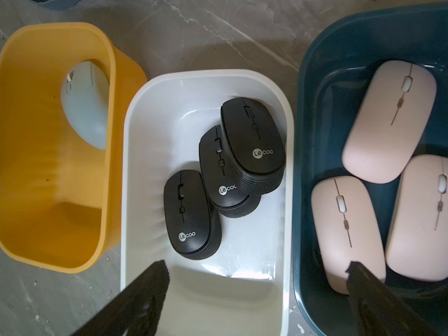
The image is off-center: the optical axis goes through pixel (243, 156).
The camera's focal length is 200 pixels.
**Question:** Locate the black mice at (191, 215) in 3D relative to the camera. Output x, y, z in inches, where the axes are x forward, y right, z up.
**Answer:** (8.7, -2.5, -2.3)

